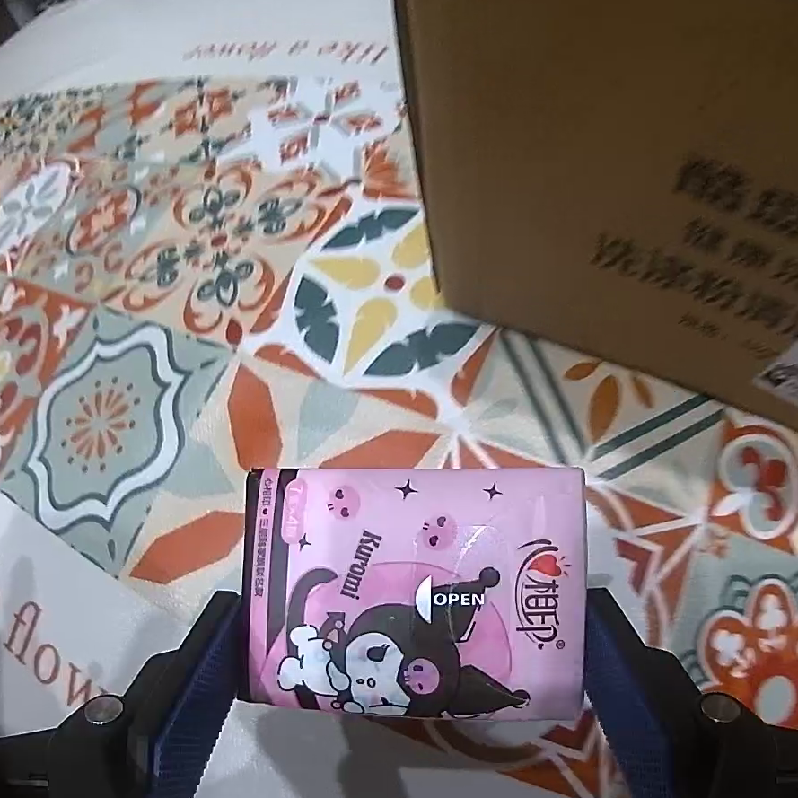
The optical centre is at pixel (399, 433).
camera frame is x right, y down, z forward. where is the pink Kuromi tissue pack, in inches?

(-0.1, 1.1, 4.0)

